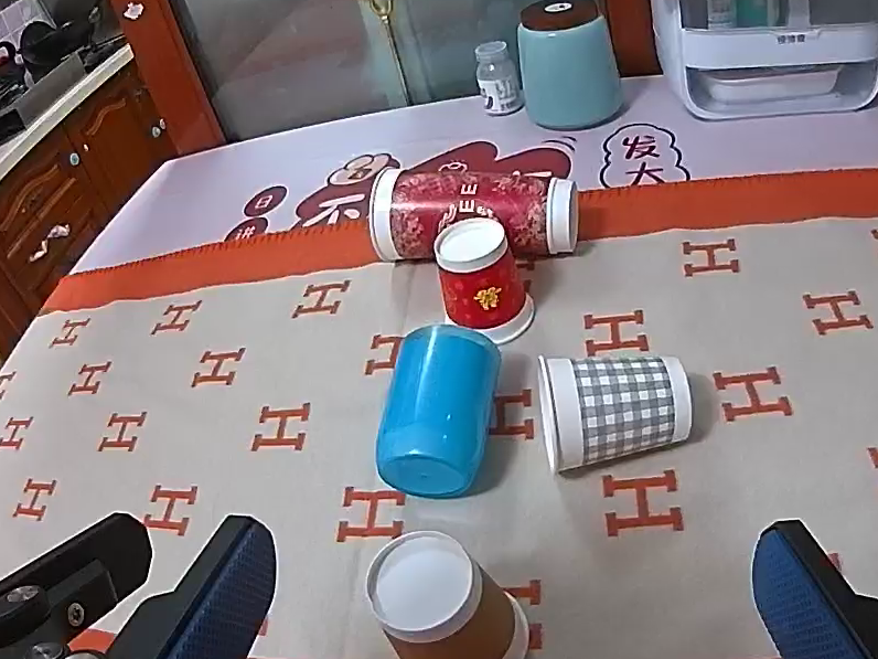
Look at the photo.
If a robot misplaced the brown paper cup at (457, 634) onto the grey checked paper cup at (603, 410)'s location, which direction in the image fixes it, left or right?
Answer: Left
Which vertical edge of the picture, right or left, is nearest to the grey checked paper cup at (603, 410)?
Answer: Right
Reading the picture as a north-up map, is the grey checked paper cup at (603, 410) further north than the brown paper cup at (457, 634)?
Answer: Yes
